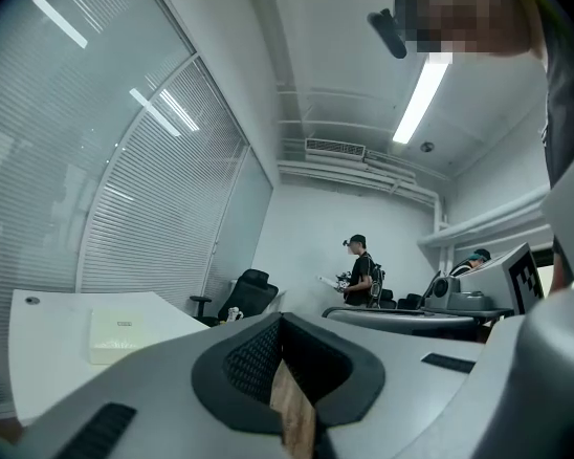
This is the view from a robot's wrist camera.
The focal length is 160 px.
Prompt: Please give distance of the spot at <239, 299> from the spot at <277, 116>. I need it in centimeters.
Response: 251.6

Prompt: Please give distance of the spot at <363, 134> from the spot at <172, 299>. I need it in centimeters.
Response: 320.5

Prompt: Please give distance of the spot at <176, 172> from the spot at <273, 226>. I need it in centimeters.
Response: 176.8

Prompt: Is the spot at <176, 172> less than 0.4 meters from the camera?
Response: No

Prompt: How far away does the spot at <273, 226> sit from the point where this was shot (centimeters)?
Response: 254.9

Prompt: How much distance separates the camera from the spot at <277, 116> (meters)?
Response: 2.095

